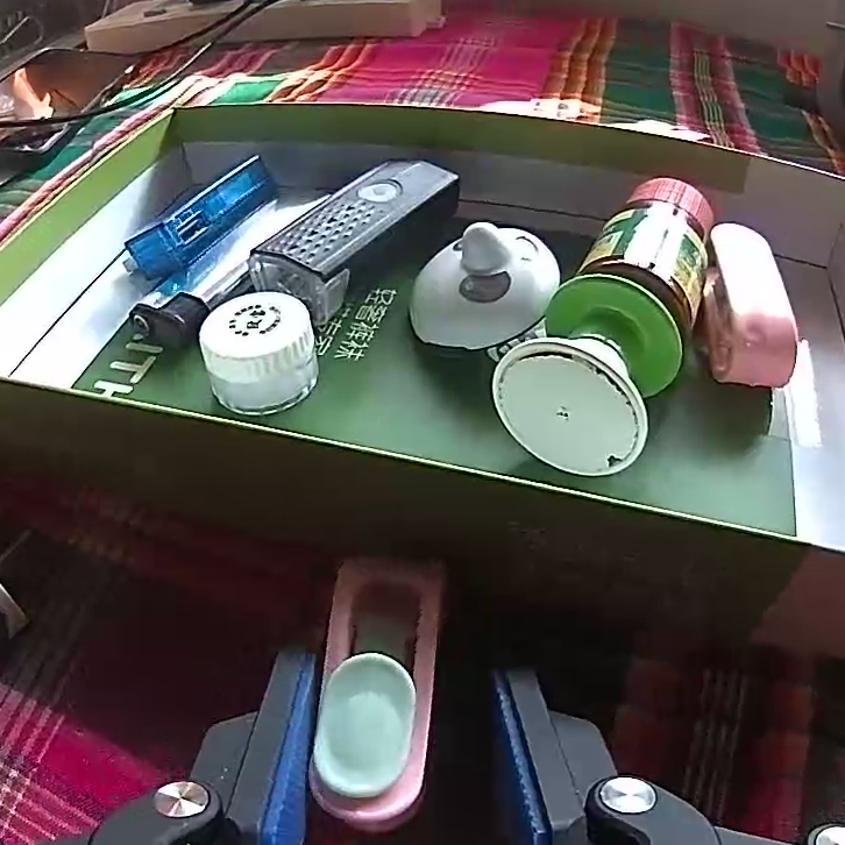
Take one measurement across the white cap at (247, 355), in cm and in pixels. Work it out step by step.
Actual span ≈ 2.6 cm
Edges: (204, 364), (314, 342)
Span in pixels = √((314 − 204)² + (364 − 342)²) = 112 px
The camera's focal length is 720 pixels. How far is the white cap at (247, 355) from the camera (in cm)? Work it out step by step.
Distance = focal length × actual span ÷ span in pixels = 720 × 2.6 ÷ 112 = 16.7 cm
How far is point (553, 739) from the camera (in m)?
0.09
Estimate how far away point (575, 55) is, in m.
0.35
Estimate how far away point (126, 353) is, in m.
0.19
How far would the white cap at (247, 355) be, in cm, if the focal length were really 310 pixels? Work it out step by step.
Distance = focal length × actual span ÷ span in pixels = 310 × 2.6 ÷ 112 = 7.2 cm
